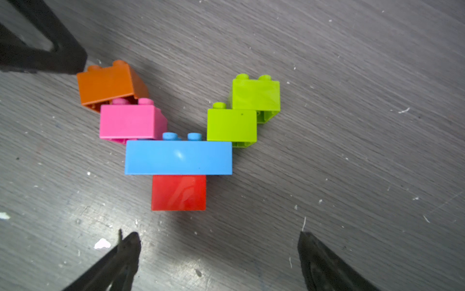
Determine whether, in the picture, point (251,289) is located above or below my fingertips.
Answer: below
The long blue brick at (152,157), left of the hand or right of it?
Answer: left
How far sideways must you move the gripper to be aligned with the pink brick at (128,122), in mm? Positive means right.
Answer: -59
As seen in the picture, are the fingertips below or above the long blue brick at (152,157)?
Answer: below
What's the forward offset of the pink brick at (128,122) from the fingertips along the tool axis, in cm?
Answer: 2.9
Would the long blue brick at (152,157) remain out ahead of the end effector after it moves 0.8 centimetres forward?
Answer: yes
